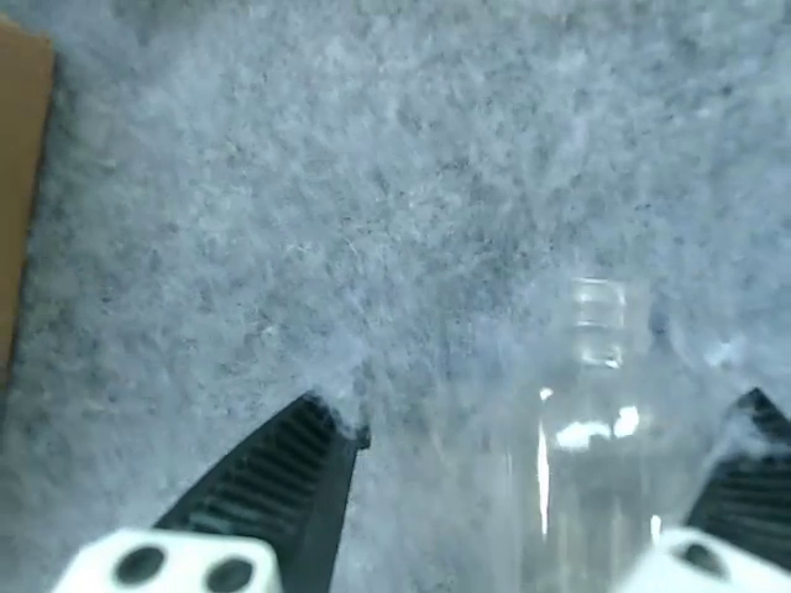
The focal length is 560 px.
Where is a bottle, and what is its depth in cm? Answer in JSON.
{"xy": [606, 450], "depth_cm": 13.2}
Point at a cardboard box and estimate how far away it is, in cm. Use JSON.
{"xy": [26, 54], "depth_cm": 11.0}
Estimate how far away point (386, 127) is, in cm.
11.7
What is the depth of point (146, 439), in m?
0.15
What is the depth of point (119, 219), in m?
0.13
